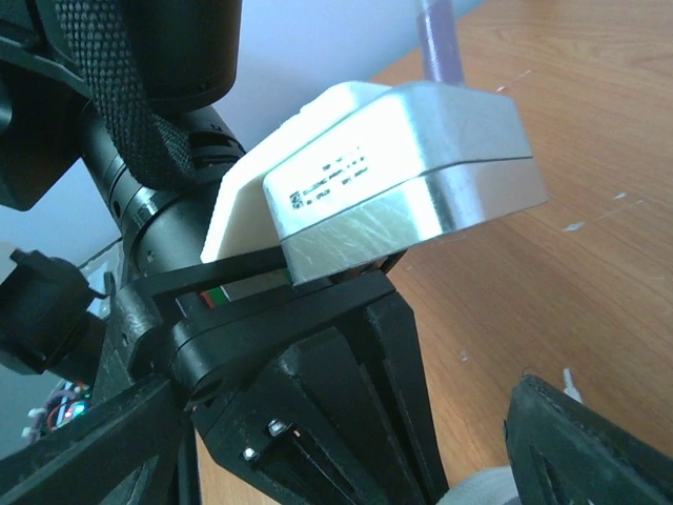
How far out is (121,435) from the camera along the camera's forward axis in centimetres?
7.0

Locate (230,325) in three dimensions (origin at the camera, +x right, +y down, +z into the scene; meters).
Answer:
(-0.024, 0.017, 0.093)

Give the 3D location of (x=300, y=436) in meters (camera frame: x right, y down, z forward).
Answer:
(-0.012, 0.058, 0.129)

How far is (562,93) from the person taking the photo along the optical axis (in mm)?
390

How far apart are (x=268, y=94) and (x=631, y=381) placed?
58.0 centimetres

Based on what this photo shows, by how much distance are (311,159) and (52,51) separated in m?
0.106

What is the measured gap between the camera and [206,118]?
150 millimetres

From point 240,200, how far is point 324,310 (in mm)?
37

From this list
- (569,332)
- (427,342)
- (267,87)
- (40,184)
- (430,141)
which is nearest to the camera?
(430,141)

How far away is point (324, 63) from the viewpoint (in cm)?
63.3

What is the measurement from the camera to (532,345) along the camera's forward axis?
24.7 centimetres

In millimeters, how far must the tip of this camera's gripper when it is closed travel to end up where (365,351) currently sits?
26

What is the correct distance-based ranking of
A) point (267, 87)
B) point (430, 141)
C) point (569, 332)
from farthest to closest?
point (267, 87)
point (569, 332)
point (430, 141)

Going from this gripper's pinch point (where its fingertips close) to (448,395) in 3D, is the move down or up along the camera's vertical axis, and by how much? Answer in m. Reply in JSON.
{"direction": "down", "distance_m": 0.054}

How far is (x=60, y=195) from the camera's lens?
1.998 feet

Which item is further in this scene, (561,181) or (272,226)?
(561,181)

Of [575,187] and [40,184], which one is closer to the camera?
[40,184]

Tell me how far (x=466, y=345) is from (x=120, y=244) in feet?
1.877

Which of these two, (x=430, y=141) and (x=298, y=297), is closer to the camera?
(x=430, y=141)

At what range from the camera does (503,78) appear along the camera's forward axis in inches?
17.83

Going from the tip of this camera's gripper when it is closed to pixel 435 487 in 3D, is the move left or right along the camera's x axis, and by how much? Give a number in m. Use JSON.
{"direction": "right", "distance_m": 0.026}

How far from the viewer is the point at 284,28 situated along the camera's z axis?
0.590 m

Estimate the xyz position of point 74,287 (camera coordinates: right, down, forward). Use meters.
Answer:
(-0.233, 0.032, 0.362)

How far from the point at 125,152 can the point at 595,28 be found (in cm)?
50.9

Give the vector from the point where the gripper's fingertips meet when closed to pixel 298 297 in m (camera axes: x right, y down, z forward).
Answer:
(-0.011, -0.022, 0.013)

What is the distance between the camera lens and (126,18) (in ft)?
0.328

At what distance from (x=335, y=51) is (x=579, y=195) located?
0.459 metres
